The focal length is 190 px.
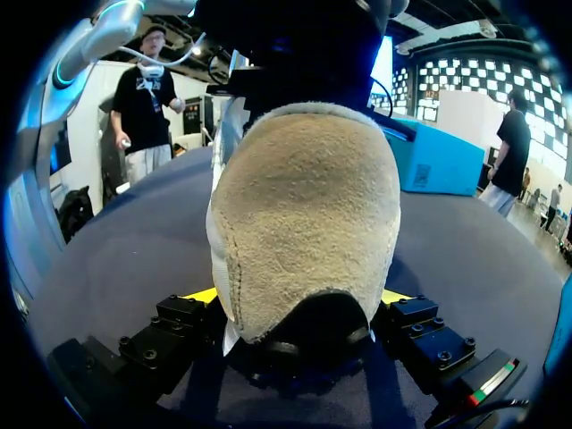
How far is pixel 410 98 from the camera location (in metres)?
4.652

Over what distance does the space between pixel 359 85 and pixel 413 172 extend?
299 millimetres

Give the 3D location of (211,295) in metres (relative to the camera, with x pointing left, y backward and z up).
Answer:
(0.047, -0.087, -0.040)

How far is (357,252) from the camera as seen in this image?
2.38 inches

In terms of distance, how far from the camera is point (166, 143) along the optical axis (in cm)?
101.4

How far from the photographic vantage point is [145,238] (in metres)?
0.176

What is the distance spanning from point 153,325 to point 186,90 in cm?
568.3

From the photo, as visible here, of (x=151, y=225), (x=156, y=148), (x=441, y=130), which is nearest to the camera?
(x=151, y=225)

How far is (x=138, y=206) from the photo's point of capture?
244mm

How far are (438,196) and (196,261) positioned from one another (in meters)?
0.444

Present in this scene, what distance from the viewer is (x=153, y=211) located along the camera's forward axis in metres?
0.233

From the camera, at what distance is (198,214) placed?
0.752ft

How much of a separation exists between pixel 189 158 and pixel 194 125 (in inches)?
186.63

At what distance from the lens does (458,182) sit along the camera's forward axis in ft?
1.086

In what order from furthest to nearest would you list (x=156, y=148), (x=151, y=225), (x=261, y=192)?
1. (x=156, y=148)
2. (x=151, y=225)
3. (x=261, y=192)

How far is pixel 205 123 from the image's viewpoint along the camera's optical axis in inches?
152.49

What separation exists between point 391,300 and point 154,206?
1.103ft

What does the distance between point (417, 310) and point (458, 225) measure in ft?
0.875

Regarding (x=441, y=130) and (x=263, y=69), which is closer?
(x=263, y=69)

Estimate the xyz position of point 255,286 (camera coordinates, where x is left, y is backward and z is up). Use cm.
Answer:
(1.4, -5.9, -2.2)

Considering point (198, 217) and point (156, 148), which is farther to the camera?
point (156, 148)

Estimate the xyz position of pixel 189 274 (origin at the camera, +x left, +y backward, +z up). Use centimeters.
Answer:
(9.5, -14.0, -4.8)

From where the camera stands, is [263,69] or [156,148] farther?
[156,148]
